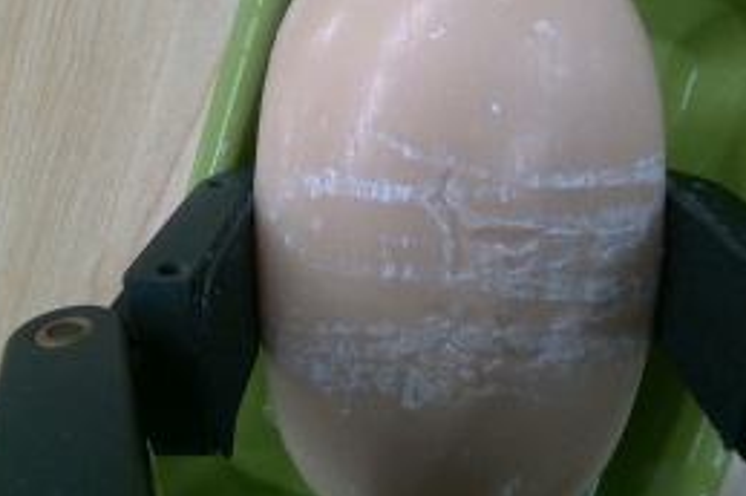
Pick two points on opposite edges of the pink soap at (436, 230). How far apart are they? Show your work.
True size ≈ 5.1 cm
Opposite edges: (257, 230), (661, 230)
Size in the image = 661 − 257 = 404 px
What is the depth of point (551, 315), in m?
0.073
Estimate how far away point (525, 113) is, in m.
0.069
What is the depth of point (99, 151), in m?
0.139
